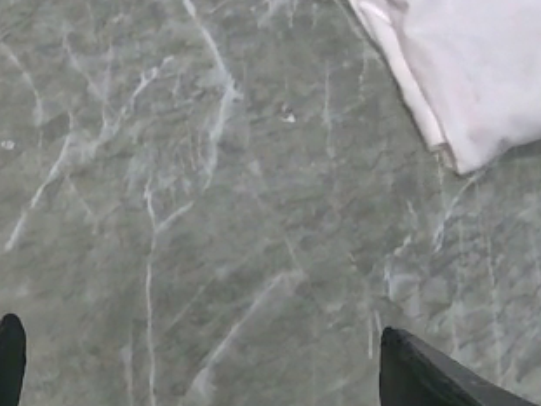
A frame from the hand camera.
The actual distance between the spot at pixel <32, 255> and the spot at pixel <13, 105> is close to 10 cm.
The camera's distance to the spot at pixel <315, 169> comes out to 44 cm.
Relative to the camera, the spot at pixel <112, 222> sits at a depth of 39 cm.
The camera depth at the spot at pixel <141, 70> is 44 cm.
Measured from the camera, the closer of the spot at pixel <514, 305> and the spot at pixel <32, 255> is the spot at pixel <32, 255>.
